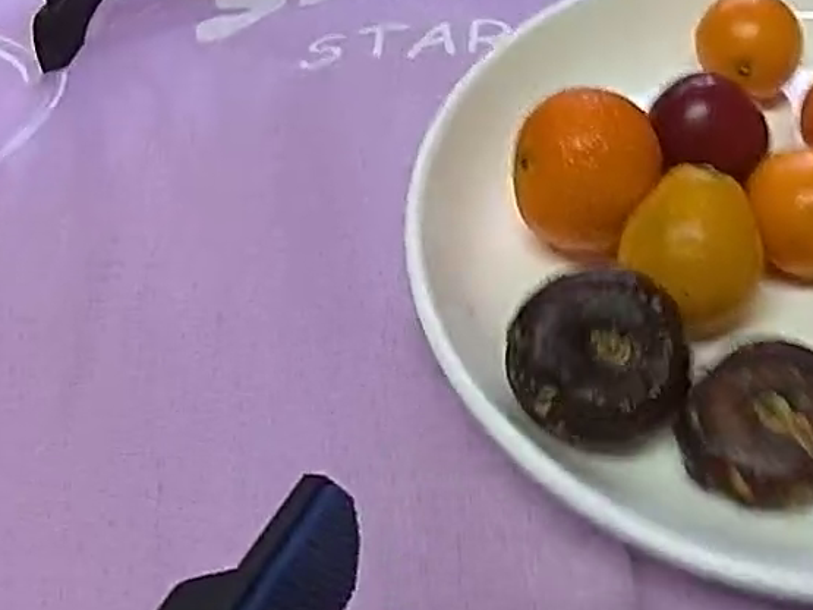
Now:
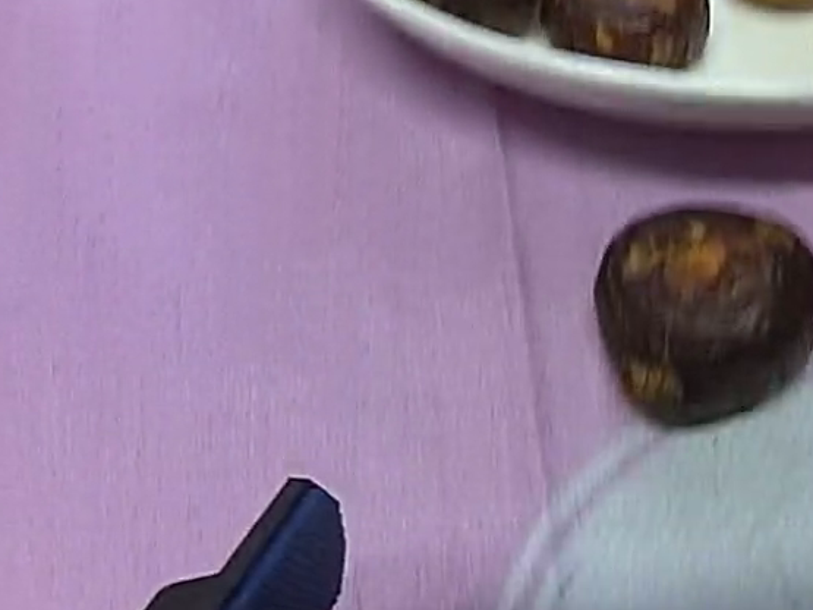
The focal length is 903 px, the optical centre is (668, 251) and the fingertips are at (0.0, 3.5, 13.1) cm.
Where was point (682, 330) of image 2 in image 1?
out of view
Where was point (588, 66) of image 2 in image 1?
[723, 514]
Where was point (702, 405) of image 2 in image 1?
out of view
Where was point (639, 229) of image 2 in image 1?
out of view
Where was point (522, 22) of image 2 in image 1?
[654, 441]
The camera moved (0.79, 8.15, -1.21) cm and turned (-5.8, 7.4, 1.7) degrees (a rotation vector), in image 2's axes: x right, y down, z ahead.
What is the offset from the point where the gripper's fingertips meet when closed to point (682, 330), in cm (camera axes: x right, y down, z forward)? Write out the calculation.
In image 1: out of view, so can't triangulate
Estimated depth ≈ 16.7 cm
Right of the camera = (x - centre x) * depth / focal length = (682 - 668) * 16.7 / 903 = 0.3 cm
Down from the camera = (y - centre y) * depth / focal length = (330 - 251) * 16.7 / 903 = 1.5 cm
From the fingertips = (right, down, depth) - fingertips = (0.3, 1.5, 16.7) - (0.0, 3.5, 13.1) = (0.3, -2.0, 3.6) cm
Would closing now pinch that exact spot? no
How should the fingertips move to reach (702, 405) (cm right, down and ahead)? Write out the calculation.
In image 1: out of view, so can't triangulate
Estimated depth ≈ 16.9 cm
Right of the camera = (x - centre x) * depth / focal length = (702 - 668) * 16.9 / 903 = 0.6 cm
Down from the camera = (y - centre y) * depth / focal length = (405 - 251) * 16.9 / 903 = 2.9 cm
From the fingertips = (right, down, depth) - fingertips = (0.6, 2.9, 16.9) - (0.0, 3.5, 13.1) = (0.6, -0.6, 3.8) cm
Would closing now pinch that exact spot? no
